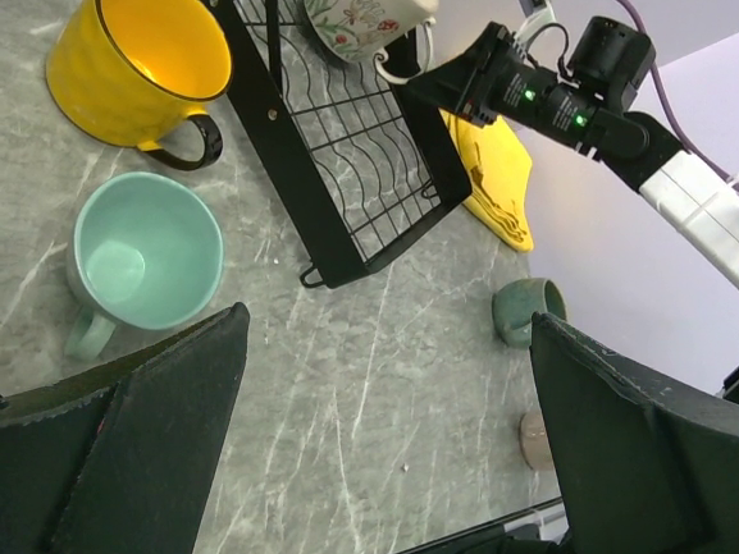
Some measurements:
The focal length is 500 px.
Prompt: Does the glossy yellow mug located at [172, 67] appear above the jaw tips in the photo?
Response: Yes.

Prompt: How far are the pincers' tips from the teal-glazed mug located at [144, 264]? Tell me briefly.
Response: Estimated at 10.0in.

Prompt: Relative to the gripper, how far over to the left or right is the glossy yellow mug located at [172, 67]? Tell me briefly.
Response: Maybe 6.7in left.

